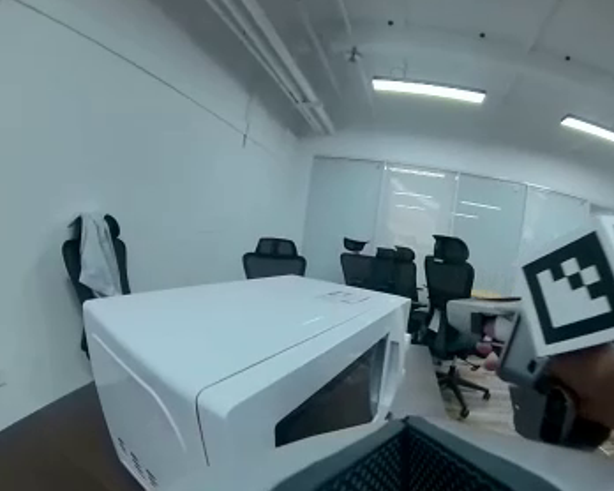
<question>Need depth of the surface at (401, 235) from the camera. Reply in plain English.</question>
<answer>3.75 meters.</answer>
<question>Tell me how far it is between the surface at (613, 281) and the microwave located at (247, 347). Reply in plain English.</question>
<answer>approx 0.27 meters</answer>
<question>If you measured straight from the surface at (401, 235) to the surface at (184, 198) with a ruler, what would you get? Reply in plain English.</question>
<answer>Looks like 2.78 meters.</answer>
